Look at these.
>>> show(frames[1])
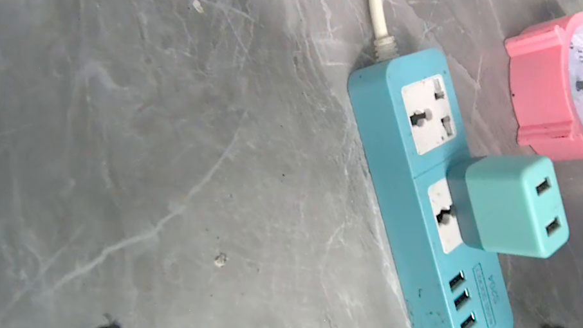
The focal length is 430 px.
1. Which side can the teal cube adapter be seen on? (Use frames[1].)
Right
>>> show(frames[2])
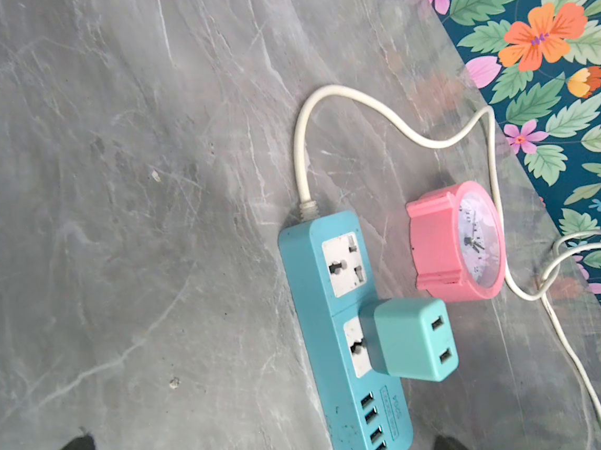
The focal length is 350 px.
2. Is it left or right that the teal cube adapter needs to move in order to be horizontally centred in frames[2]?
Left
